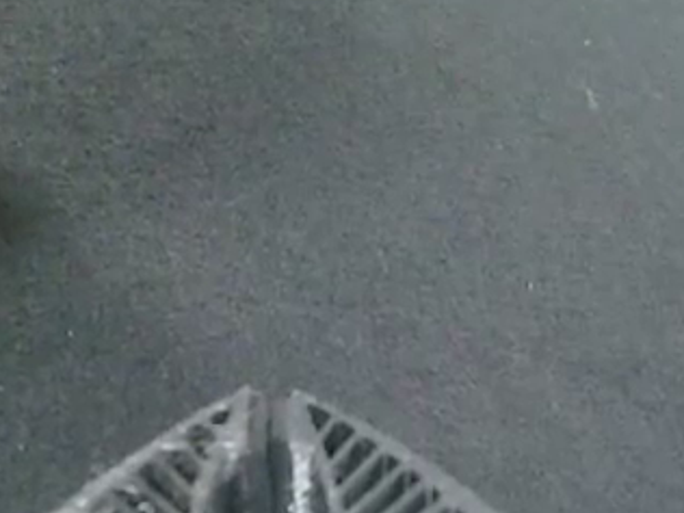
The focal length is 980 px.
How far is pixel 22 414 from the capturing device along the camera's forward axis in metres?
0.186

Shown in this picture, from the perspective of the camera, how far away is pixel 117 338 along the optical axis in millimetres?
200

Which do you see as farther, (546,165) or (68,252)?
(546,165)

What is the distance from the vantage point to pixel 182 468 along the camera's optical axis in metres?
0.119

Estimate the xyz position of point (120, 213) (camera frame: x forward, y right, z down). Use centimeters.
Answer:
(21.7, -4.9, -1.0)

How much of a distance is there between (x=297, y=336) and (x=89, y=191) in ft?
0.185

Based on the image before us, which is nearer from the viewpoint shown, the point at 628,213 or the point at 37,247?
the point at 37,247

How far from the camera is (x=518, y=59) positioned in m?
0.287

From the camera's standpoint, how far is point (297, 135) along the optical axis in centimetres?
24.5

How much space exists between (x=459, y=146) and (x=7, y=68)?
114 millimetres

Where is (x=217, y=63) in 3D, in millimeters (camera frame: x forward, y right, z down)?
(251, -32, -49)

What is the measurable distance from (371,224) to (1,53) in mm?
96

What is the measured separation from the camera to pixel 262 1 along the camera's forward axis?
26.9 centimetres

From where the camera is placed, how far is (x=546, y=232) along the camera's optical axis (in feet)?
0.826

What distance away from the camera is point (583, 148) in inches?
10.77

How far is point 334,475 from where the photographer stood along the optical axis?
116 mm

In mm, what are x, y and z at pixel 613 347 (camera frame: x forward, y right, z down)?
(237, 65, 22)

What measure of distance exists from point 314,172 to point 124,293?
59mm

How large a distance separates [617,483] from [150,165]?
0.416ft

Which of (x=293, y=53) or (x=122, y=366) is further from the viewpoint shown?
(x=293, y=53)

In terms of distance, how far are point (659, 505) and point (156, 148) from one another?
0.456 feet
